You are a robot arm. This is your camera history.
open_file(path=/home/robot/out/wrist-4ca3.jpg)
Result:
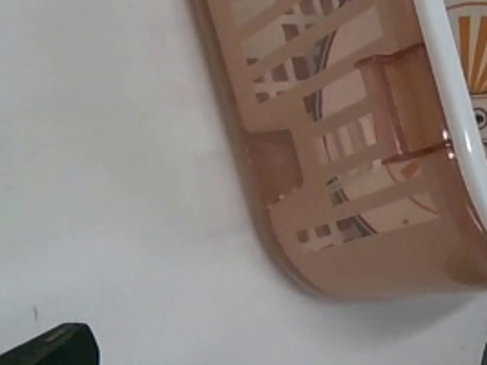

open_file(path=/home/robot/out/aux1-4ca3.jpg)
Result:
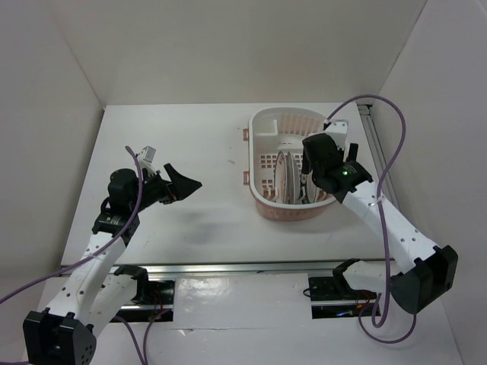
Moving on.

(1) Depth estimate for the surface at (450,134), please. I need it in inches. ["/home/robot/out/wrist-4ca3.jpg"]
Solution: around 12 inches
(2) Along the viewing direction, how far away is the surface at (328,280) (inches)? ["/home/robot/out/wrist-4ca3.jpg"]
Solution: around 16 inches
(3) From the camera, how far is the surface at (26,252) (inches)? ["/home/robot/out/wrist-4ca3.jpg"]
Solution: around 13 inches
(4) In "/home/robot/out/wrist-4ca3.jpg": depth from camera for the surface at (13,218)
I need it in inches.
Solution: around 13 inches
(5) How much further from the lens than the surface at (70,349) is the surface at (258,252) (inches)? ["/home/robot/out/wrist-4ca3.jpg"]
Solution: around 11 inches
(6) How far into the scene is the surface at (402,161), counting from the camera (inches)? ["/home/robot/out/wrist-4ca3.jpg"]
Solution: around 12 inches
